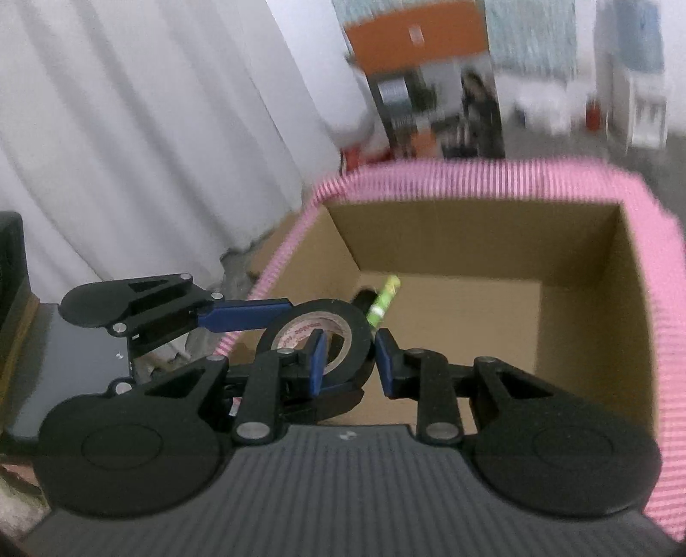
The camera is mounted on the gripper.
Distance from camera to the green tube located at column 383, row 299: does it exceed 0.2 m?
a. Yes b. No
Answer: a.
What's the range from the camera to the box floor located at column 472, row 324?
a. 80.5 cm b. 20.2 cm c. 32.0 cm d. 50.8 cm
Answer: c.
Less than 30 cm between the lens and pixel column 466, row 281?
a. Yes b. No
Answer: b.
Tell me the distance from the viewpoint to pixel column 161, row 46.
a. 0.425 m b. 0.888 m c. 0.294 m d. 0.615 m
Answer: b.
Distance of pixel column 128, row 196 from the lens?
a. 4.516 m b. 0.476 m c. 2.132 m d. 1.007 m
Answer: d.
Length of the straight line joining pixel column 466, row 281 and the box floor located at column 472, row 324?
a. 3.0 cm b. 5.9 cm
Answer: b.
